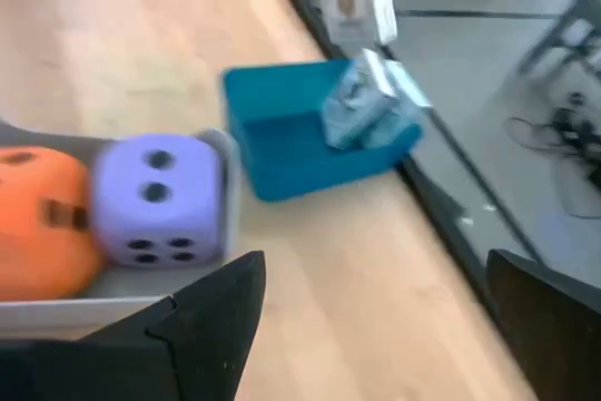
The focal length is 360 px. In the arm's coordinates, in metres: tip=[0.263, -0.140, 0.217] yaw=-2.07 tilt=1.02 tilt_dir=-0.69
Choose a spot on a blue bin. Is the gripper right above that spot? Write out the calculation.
Blue bin: at (275, 94)
Going straight down, the gripper lands at: (271, 387)
Offset right in the image ≈ -0.035 m
Offset up in the image ≈ 0.279 m
Image right, in the arm's axes = (cos(yaw), sin(yaw)) = (cos(-2.07), sin(-2.07)) = (-0.479, -0.878)
Image up, in the arm's axes = (-sin(yaw), cos(yaw)) = (0.878, -0.479)
Move = offset right × image right + offset up × image up = -0.035 × (-0.479, -0.878) + 0.279 × (0.878, -0.479) = (0.262, -0.103) m
New position = tip + move = (0.263, -0.140) + (0.262, -0.103) = (0.525, -0.243) m
Length of the move = √(0.262² + (-0.103)²) = 0.282 m
Lined up (within 0.02 m)? 0.282 ≥ 0.02, so no
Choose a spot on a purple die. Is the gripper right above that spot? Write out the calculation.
Purple die: at (156, 196)
Going straight down, the gripper lands at: (271, 387)
Offset right in the image ≈ -0.101 m
Offset up in the image ≈ 0.097 m
Image right, in the arm's axes = (cos(yaw), sin(yaw)) = (cos(-2.07), sin(-2.07)) = (-0.479, -0.878)
Image up, in the arm's axes = (-sin(yaw), cos(yaw)) = (0.878, -0.479)
Move = offset right × image right + offset up × image up = -0.101 × (-0.479, -0.878) + 0.097 × (0.878, -0.479) = (0.134, 0.042) m
New position = tip + move = (0.263, -0.140) + (0.134, 0.042) = (0.397, -0.098) m
Length of the move = √(0.134² + 0.042²) = 0.140 m
Lined up (within 0.02 m)? 0.140 ≥ 0.02, so no
